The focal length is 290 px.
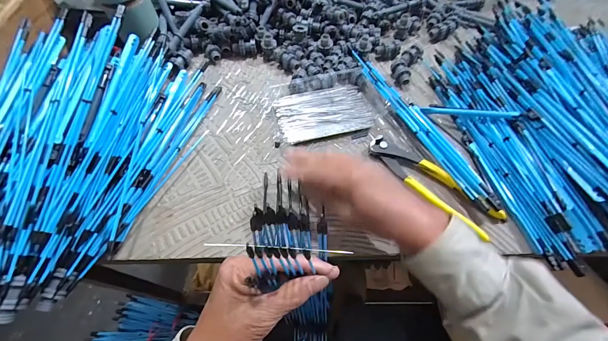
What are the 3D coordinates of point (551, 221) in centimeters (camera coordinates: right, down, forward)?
(26.2, 5.5, 31.1)

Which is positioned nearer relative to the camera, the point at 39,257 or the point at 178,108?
the point at 39,257

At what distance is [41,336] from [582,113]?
1.404m

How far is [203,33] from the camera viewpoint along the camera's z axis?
46.7cm

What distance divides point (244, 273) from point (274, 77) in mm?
323

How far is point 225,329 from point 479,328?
0.640 feet

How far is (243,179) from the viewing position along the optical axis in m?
0.363

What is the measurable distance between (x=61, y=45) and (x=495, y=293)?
0.527 metres

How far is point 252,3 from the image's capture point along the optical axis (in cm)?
46.5

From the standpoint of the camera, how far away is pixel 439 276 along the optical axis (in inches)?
9.56

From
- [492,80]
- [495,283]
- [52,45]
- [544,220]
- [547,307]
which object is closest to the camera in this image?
[547,307]

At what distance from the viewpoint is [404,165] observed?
1.219 feet

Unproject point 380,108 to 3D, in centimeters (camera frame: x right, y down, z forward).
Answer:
(10.8, -8.9, 41.7)

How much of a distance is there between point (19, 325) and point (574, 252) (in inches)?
53.69

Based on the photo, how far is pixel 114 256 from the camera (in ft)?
1.027

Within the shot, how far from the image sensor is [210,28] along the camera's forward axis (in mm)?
458

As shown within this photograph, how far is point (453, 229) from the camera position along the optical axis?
251 millimetres

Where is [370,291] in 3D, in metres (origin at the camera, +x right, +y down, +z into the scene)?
(0.191, 0.349, 0.845)

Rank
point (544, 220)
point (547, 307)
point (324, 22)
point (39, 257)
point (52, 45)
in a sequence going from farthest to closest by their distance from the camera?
point (324, 22), point (52, 45), point (544, 220), point (39, 257), point (547, 307)

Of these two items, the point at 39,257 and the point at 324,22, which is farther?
the point at 324,22

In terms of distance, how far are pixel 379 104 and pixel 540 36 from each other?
0.231 meters

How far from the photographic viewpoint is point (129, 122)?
34.9 centimetres

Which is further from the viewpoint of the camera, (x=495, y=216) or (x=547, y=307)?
(x=495, y=216)
